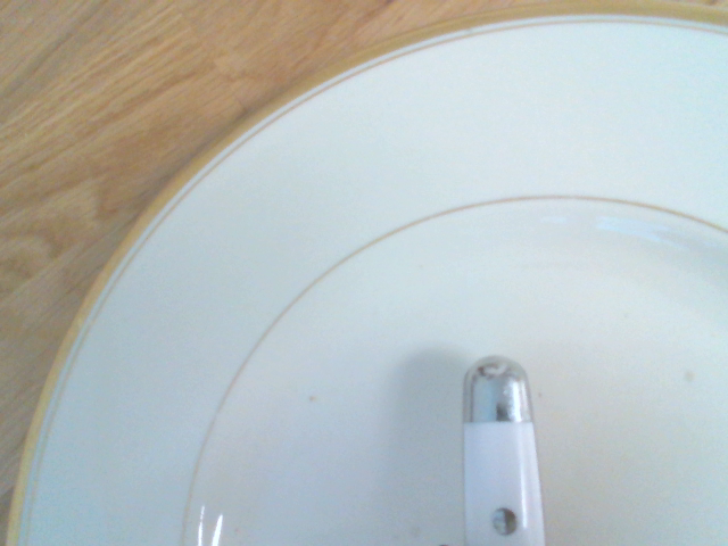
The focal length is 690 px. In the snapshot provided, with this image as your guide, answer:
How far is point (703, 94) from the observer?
0.144 metres

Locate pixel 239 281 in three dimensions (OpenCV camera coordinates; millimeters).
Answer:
(-30, 4, 165)

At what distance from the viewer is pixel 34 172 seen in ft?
0.680

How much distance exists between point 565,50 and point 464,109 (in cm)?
2.4

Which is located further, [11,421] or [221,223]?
[11,421]

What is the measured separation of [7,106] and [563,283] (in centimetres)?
17.4

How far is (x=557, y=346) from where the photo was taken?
0.507 ft

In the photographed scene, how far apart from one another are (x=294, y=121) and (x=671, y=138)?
0.272 feet

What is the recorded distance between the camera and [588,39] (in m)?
0.149

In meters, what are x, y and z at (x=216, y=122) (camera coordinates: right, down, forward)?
(-0.042, -0.041, 0.195)

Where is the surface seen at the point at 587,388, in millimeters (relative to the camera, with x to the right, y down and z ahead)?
(49, 27, 152)

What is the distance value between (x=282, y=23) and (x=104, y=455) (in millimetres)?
123

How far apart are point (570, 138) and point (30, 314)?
155mm

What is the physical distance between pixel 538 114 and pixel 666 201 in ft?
0.108

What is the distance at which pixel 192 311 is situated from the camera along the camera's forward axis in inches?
6.47

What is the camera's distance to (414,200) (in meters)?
0.160

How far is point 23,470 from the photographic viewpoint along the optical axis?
0.164 m

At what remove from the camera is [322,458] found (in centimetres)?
16.3

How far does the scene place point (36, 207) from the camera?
0.205 m

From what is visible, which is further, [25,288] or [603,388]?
[25,288]

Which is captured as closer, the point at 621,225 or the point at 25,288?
the point at 621,225
